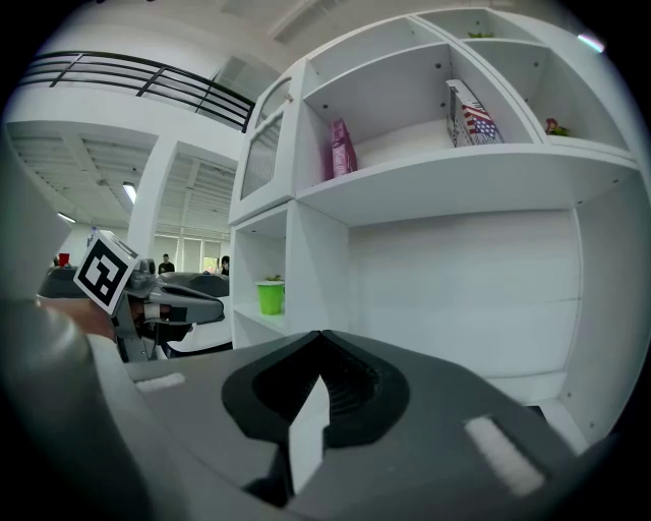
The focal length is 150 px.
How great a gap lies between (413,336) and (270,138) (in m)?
0.68

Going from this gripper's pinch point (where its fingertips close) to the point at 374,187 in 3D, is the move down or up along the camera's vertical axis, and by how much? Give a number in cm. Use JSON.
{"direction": "up", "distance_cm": 16.6}

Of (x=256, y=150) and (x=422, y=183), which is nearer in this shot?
(x=422, y=183)

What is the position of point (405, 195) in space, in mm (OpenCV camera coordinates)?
(143, -111, 246)

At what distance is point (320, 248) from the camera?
337 millimetres

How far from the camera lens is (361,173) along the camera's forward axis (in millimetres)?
204

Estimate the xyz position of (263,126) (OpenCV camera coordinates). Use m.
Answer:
(-0.192, -0.413, 0.379)

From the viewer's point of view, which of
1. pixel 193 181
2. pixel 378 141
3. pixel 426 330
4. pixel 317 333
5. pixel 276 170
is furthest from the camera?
pixel 193 181

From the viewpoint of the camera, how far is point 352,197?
10.62 inches

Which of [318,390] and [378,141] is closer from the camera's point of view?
[318,390]

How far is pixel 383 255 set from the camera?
17.42 inches

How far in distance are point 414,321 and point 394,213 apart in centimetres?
29.6

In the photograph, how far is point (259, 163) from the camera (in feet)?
1.19

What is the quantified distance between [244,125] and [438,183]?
97.77 inches

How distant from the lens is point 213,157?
1.26 meters

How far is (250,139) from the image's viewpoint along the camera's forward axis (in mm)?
423

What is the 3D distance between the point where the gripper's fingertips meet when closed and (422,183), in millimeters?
248

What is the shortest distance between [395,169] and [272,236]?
448 mm

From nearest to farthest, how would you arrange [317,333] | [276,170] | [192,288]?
[317,333] → [276,170] → [192,288]

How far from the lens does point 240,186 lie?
41.5cm

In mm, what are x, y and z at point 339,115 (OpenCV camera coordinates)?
(41, -414, 352)

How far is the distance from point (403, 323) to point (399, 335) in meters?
0.04

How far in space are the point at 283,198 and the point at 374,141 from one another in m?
0.39

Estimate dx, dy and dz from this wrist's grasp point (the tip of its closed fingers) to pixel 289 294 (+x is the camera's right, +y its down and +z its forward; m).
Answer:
(-0.056, 0.012, 0.159)

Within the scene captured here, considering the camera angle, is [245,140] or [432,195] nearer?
[432,195]

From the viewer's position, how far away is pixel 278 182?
0.29 m

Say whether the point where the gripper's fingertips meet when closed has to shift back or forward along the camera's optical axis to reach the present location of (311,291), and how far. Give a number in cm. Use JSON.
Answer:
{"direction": "forward", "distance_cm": 20.1}
